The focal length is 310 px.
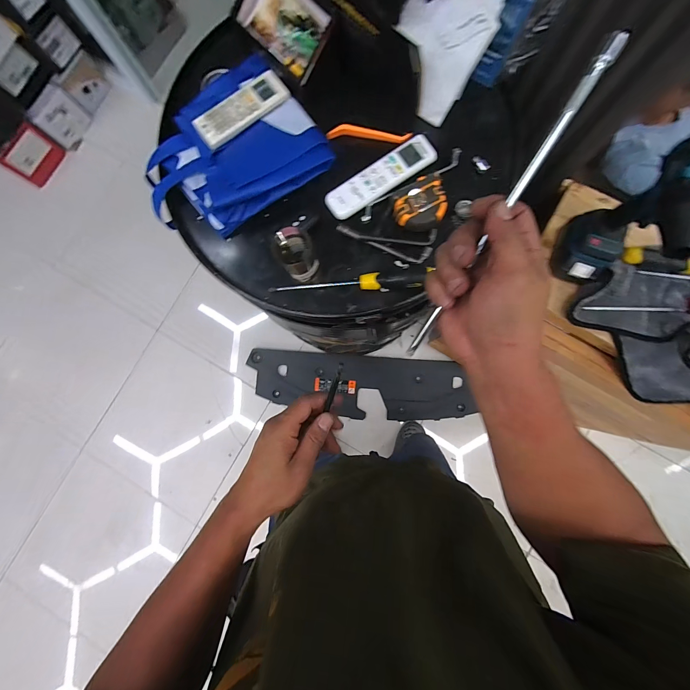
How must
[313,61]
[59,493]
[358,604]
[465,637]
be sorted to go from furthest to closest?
[59,493], [313,61], [358,604], [465,637]

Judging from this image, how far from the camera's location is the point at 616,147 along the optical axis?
0.855 m

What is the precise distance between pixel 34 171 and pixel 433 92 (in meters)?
1.912

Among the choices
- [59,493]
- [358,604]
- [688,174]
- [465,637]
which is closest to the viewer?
[465,637]

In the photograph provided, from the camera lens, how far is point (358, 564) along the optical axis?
25.6cm

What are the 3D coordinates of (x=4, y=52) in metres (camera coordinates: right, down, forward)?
(-1.309, -1.124, 1.197)

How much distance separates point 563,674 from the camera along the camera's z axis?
0.158 meters

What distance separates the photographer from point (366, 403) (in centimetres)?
132.1

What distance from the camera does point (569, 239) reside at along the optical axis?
57.5cm

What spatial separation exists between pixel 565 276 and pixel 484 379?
0.470 m

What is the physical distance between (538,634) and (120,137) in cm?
232.6

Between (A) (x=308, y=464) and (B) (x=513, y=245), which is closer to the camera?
(B) (x=513, y=245)

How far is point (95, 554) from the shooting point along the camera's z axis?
151.7cm

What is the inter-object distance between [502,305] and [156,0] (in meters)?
2.348

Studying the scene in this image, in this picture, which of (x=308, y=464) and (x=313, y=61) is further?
(x=313, y=61)

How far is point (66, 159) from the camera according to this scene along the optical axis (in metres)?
1.520

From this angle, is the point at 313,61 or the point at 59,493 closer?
the point at 313,61

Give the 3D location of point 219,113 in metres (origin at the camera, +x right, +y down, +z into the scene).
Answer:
(-0.197, -0.364, 0.489)

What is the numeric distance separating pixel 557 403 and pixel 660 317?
1.691 ft

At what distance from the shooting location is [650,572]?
8.51 inches

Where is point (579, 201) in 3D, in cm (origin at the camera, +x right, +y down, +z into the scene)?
(46.8, -28.5, 61.9)

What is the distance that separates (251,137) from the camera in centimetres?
49.3

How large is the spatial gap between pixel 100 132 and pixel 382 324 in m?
1.969
